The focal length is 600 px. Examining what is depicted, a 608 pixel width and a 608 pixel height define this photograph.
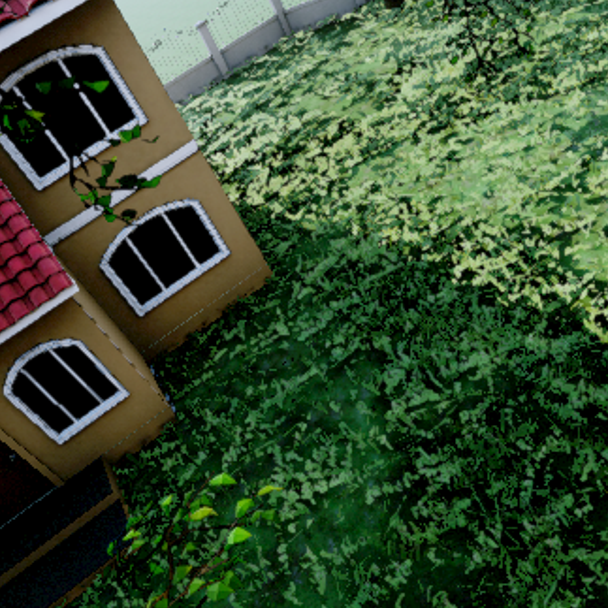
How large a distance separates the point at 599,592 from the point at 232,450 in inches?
217

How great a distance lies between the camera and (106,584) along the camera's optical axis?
8681mm

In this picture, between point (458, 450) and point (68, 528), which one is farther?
point (68, 528)

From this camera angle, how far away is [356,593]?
727 centimetres

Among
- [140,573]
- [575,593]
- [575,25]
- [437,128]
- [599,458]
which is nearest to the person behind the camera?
[575,593]

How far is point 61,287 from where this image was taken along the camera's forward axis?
8.69 m

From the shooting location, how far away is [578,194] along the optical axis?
36.1ft

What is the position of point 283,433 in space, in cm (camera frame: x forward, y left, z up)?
(957, 32, -209)

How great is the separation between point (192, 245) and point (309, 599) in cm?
706

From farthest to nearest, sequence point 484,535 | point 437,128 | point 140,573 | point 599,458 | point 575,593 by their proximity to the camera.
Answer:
point 437,128 > point 140,573 > point 599,458 > point 484,535 > point 575,593

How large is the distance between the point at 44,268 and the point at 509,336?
6893mm

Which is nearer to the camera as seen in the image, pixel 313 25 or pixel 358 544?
pixel 358 544

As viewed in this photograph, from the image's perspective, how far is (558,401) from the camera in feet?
26.6

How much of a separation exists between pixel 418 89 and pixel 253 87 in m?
9.03

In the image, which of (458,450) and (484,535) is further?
(458,450)

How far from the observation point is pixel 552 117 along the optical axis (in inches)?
522

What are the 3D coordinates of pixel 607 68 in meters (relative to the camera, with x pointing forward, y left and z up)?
(13.58, -6.79, 5.24)

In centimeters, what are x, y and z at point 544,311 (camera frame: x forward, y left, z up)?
(905, -365, -12)

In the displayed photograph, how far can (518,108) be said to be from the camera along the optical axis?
46.0 ft

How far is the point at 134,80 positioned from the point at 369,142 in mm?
7342

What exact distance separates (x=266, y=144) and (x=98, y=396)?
37.6 ft

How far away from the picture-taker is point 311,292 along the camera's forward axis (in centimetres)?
1214

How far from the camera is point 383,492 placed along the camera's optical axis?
8.08 metres
